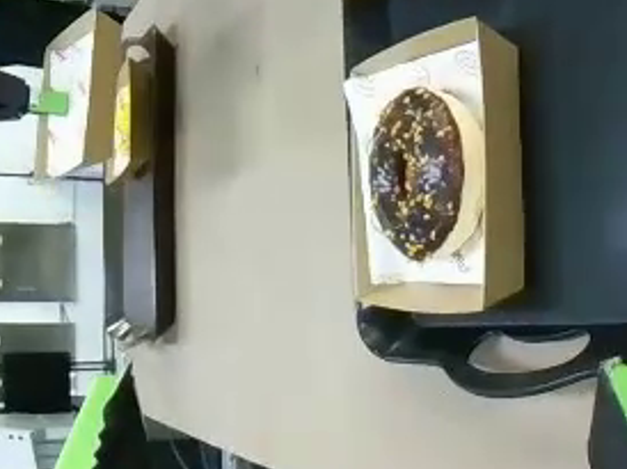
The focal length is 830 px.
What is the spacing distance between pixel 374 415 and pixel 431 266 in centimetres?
16.0

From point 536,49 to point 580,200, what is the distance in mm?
82

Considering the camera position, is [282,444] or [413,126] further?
[282,444]

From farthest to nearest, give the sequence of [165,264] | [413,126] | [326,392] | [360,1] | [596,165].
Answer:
[165,264]
[326,392]
[360,1]
[413,126]
[596,165]

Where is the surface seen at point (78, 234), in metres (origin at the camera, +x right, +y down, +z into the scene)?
(-1.389, 0.014, 4.786)

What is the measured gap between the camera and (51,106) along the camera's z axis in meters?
0.757

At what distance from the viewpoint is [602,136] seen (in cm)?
36.2

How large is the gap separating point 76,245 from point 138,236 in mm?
3869

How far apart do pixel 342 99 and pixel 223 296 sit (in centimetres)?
29.0

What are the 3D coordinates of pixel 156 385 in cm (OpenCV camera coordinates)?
(-19.9, 19.4, 103.4)

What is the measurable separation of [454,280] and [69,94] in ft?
1.534

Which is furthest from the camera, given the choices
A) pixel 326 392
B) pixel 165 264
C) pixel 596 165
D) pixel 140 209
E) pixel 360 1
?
pixel 140 209

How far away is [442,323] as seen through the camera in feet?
1.535

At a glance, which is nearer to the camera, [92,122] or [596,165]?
[596,165]

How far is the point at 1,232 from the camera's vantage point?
4.579 meters

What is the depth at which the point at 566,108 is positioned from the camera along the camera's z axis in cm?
38.3

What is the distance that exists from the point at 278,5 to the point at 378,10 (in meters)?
0.197

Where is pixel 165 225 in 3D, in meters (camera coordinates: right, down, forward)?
(-0.174, -0.009, 0.966)

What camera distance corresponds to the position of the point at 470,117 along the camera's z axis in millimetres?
401

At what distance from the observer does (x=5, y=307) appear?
456.5 centimetres

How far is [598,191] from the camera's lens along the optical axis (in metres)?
0.365

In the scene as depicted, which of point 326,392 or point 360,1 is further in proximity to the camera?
point 326,392

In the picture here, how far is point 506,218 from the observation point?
1.309 ft
